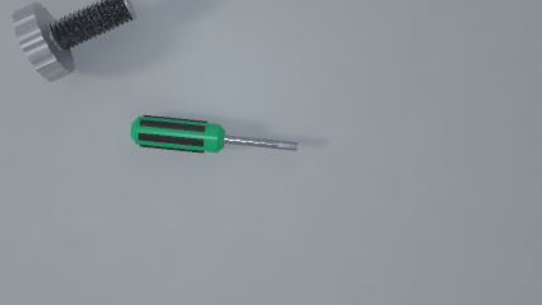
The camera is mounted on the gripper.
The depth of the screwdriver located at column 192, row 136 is 12 in.
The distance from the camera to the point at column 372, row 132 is 12 in.
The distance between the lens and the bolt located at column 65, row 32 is 11 in.
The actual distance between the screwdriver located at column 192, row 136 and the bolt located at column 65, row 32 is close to 3 in.
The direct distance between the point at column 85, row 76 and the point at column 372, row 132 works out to 6 in.
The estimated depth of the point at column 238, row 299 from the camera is 12 in.
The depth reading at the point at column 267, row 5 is 12 in.
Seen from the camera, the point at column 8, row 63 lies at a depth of 12 in.
